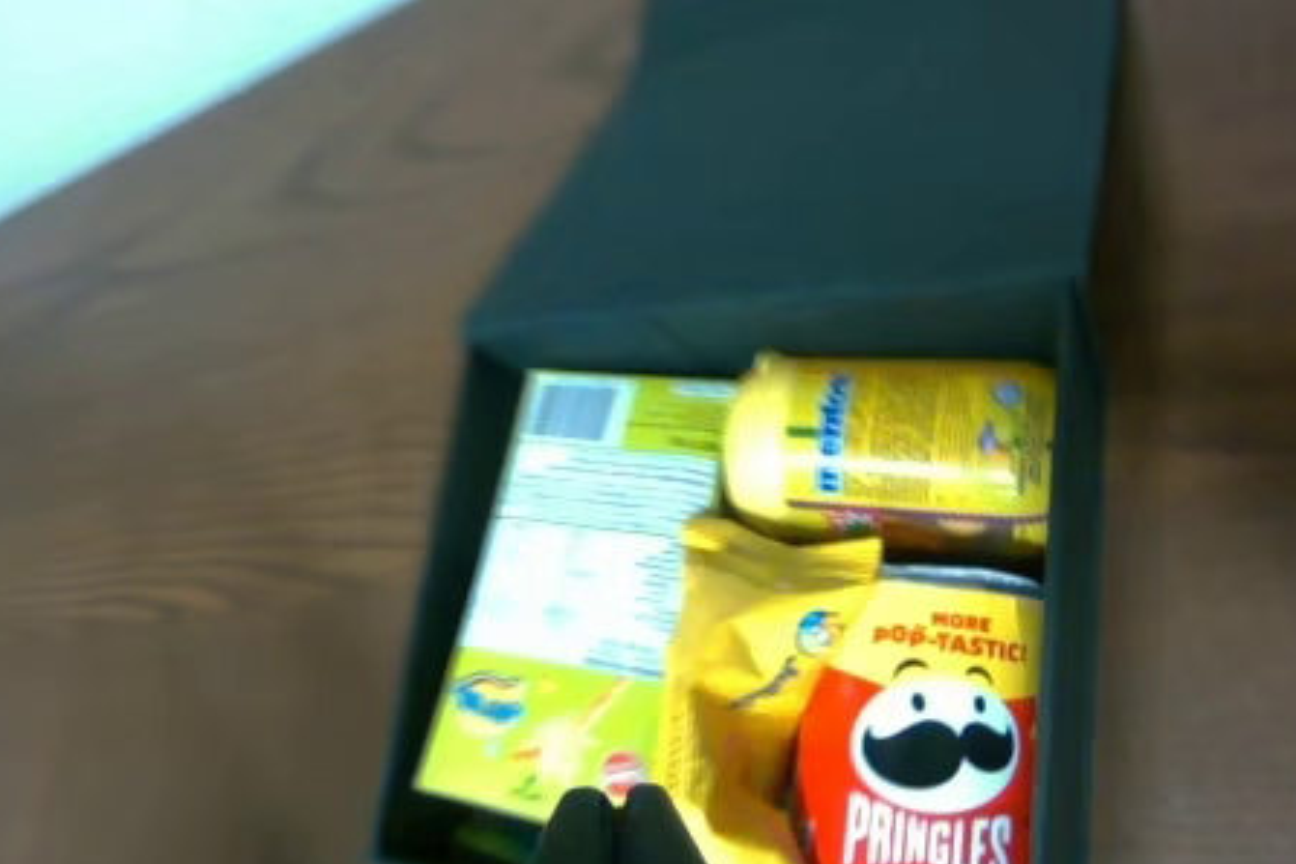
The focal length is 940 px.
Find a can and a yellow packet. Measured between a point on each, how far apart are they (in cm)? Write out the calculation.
Can: at (874, 445), depth ~ 25.5 cm
Yellow packet: at (775, 592), depth ~ 25.0 cm
Offset across the image ~ 4.8 cm
Depth offset = 25.5 - 25.0 = 0.5 cm
Total distance = sqrt(offset across the image**2 + depth offset**2) = sqrt(4.8**2 + 0.5**2) = 4.8 cm
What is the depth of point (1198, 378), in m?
0.280
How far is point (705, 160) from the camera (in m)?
0.331
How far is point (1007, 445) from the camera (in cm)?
24.2
